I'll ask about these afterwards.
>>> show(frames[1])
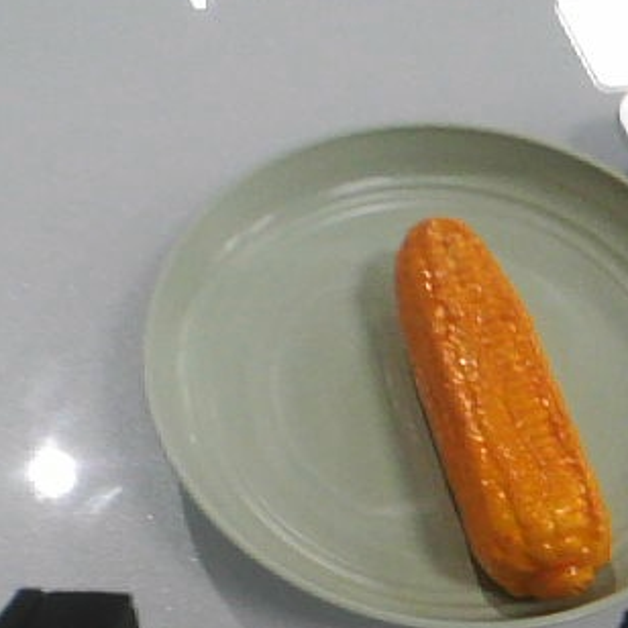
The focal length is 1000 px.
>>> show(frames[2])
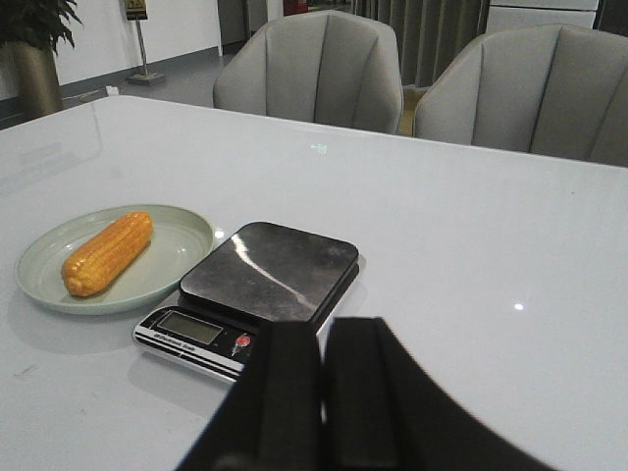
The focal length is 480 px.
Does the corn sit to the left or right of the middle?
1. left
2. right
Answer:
1
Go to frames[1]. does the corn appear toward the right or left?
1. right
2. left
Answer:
1
